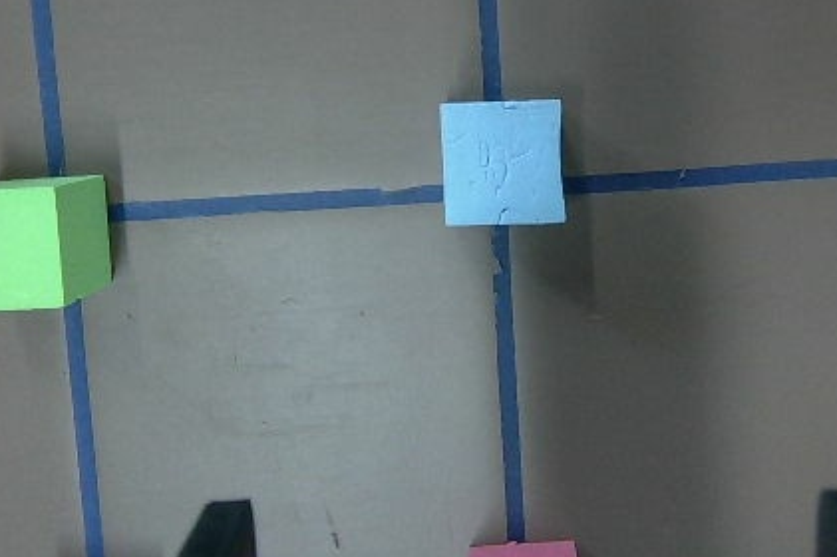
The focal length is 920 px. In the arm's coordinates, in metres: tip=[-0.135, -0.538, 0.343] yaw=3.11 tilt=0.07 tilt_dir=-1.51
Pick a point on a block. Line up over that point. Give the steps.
Block: pixel (22, 245)
Where the gripper would land: (490, 262)
Gap right in the picture ≈ -0.228 m
Gap up in the picture ≈ 0.020 m
Picture right, in the arm's axes = (cos(yaw), sin(yaw)) = (cos(3.11), sin(3.11)) = (-1.000, 0.032)
Picture up, in the arm's axes = (-sin(yaw), cos(yaw)) = (-0.032, -1.000)
Move = gap right × picture right + gap up × picture up = -0.228 × (-1.000, 0.032) + 0.020 × (-0.032, -1.000) = (0.227, -0.027) m
New position = tip + move = (-0.135, -0.538) + (0.227, -0.027) = (0.092, -0.565) m
Length of the move = √(0.227² + (-0.027)²) = 0.229 m
Already lined up (within 0.02 m)? 0.229 ≥ 0.02, so no
